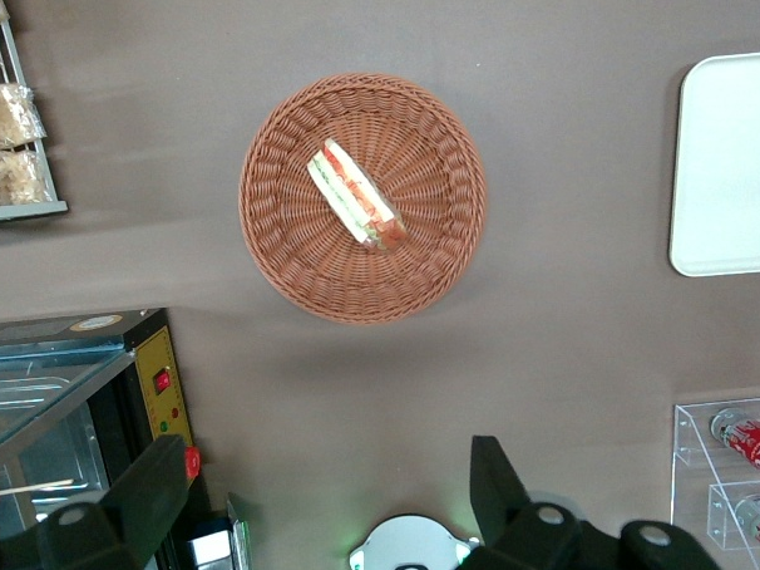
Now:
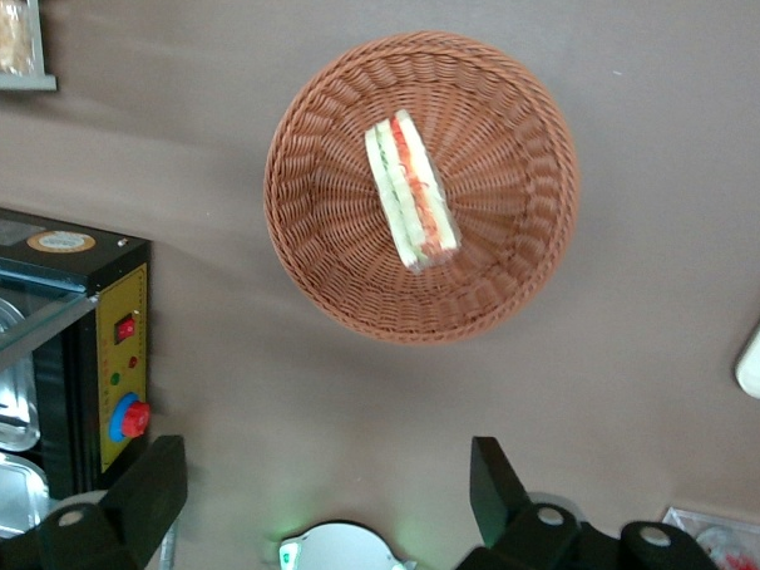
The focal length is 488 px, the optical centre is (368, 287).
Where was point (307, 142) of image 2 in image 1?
[266, 186]
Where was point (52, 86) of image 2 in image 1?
[64, 207]
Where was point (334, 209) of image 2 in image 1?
[302, 233]
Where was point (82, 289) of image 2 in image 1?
[121, 346]
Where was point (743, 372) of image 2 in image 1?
[676, 260]
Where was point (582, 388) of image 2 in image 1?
[555, 319]
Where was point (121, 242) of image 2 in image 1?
[142, 312]
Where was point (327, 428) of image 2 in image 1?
[356, 428]
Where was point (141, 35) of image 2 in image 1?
[122, 150]
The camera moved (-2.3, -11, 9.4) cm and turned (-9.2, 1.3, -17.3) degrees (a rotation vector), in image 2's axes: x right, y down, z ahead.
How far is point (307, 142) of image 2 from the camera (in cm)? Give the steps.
In image 1: (266, 186)
Lens distortion: small
Corrected for the turn = (266, 186) rotated by (9.2, -1.3, 17.3) degrees = (298, 72)
Disparity in y = 72 − 142 = -70 px
Pixels from centre = 72 − 287 = -215 px
Depth = (focal length × move down − pixels from centre × move ahead) ÷ disparity = (488 × (-11) − (-215) × 9.4) ÷ (-70) = (-5368 − (-2021)) ÷ (-70) = -3347 ÷ (-70) = 47.8 cm
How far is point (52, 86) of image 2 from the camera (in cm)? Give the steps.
In image 1: (64, 207)
Lens distortion: small
Corrected for the turn = (64, 207) rotated by (9.2, -1.3, 17.3) degrees = (83, 26)
Disparity in y = 26 − 86 = -60 px
Pixels from centre = 26 − 287 = -261 px
Depth = (focal length × move down − pixels from centre × move ahead) ÷ disparity = (488 × (-11) − (-261) × 9.4) ÷ (-60) = (-5368 − (-2453.4)) ÷ (-60) = -2914.6 ÷ (-60) = 48.6 cm
